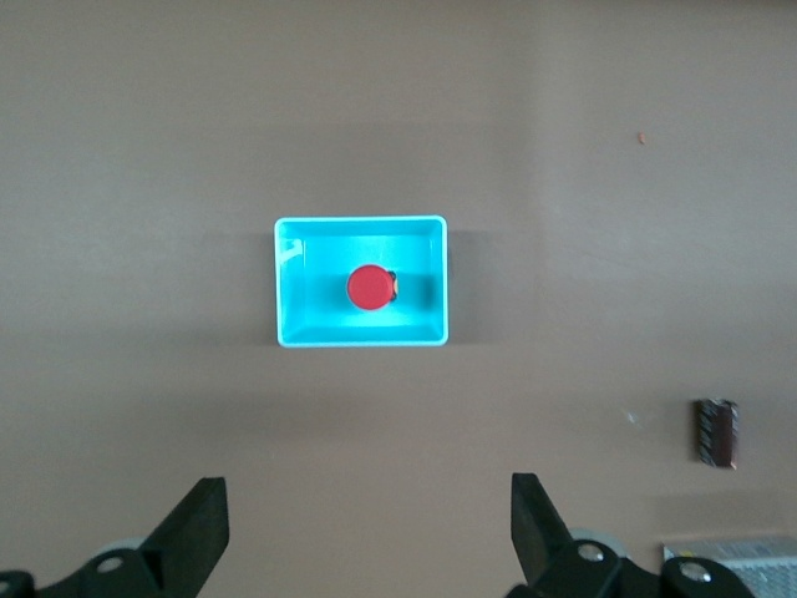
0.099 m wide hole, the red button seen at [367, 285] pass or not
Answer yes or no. yes
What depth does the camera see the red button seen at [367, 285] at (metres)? 0.409 m
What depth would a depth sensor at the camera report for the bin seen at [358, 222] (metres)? 0.435 m
